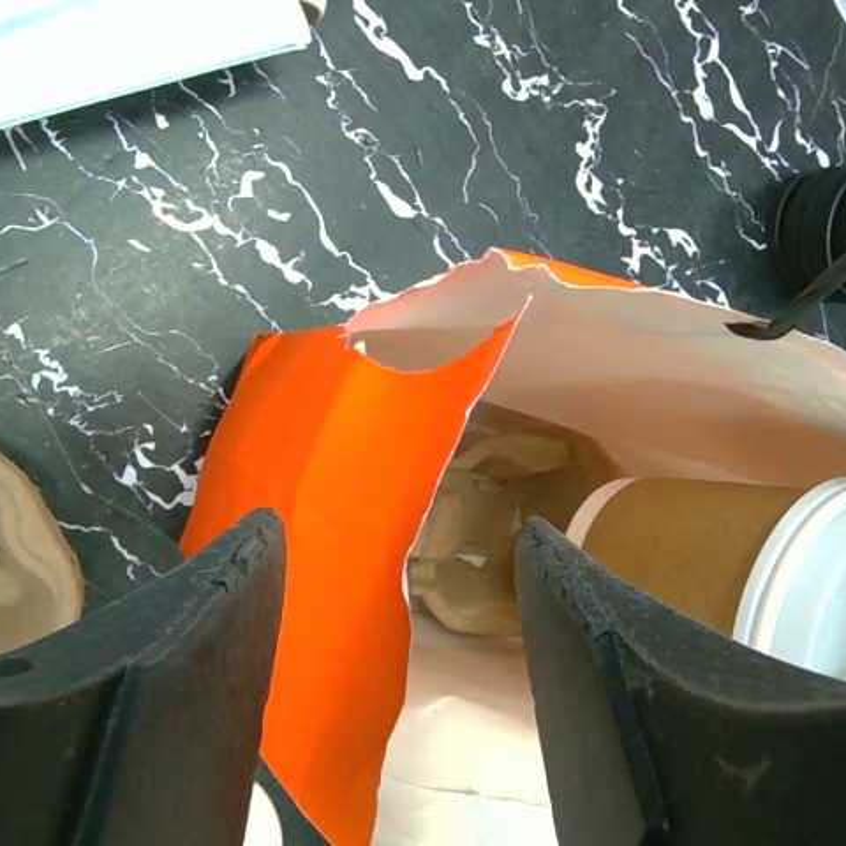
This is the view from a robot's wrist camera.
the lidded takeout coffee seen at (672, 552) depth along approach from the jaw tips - 0.038 meters
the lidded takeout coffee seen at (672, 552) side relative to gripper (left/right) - Right
